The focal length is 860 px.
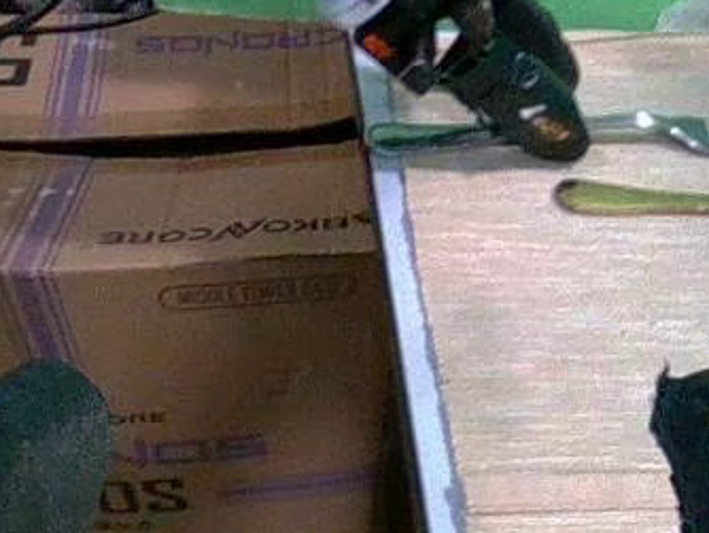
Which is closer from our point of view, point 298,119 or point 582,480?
point 582,480

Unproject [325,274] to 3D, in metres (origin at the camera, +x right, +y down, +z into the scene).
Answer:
(-0.019, 0.007, 0.565)

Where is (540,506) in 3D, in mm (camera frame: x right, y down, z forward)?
(52, 67, 238)

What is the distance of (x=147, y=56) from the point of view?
75.6 centimetres

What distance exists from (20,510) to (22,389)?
0.01m

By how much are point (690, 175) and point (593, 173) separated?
38 millimetres

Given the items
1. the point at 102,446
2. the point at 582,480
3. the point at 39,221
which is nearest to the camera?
the point at 102,446

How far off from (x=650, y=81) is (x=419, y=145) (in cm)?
11.3

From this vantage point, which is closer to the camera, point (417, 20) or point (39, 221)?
point (417, 20)

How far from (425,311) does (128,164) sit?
0.43 m

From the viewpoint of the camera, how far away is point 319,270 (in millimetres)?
562

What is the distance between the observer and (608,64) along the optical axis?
39.4 centimetres

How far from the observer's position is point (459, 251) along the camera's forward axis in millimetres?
312

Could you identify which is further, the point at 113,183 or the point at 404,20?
the point at 113,183

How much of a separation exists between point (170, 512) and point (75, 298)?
0.882 ft

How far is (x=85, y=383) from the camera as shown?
96 millimetres

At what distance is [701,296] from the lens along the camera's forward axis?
0.30 metres

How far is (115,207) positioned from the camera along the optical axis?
0.61 metres

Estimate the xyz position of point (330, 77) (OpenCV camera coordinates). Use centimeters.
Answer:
(-2.1, -15.4, 72.5)

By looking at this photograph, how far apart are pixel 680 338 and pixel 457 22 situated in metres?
0.13

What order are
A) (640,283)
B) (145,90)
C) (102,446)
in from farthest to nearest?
1. (145,90)
2. (640,283)
3. (102,446)

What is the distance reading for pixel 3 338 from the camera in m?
0.60

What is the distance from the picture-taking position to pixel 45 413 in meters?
0.08
